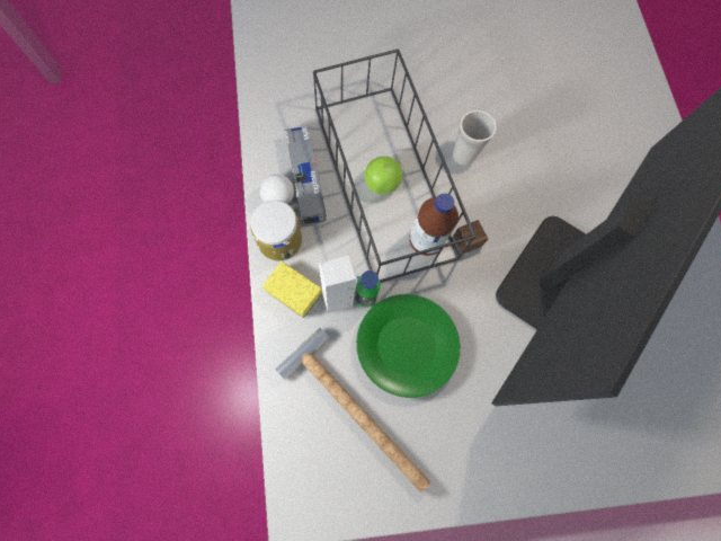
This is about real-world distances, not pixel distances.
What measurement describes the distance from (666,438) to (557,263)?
35.4cm

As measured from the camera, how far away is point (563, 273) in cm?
86.6

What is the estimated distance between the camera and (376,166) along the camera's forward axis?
3.056 ft

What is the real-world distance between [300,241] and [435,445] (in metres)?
0.441

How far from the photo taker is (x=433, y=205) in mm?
819

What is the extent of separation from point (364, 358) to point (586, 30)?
0.899 metres

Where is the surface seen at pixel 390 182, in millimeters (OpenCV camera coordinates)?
(56, -169, 933)

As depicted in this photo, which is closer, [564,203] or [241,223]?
[564,203]

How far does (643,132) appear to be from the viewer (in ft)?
3.465

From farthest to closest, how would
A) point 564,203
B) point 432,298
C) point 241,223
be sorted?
1. point 241,223
2. point 564,203
3. point 432,298

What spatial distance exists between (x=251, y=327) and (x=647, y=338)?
1.312 meters

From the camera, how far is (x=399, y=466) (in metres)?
0.819

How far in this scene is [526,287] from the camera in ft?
3.063

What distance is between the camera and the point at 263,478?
147.8 centimetres

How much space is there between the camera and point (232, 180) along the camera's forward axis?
1767 mm

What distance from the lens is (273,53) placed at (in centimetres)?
107.9

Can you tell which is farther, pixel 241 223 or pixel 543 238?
pixel 241 223

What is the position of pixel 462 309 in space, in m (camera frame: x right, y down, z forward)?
(0.191, 0.073, 0.926)

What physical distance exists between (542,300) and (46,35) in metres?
2.169

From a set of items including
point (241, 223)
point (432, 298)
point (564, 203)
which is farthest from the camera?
point (241, 223)

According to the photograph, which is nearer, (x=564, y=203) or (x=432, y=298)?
(x=432, y=298)

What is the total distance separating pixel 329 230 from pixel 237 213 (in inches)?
34.23

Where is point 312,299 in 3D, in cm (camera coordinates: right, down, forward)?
(-8.8, 5.2, 88.0)
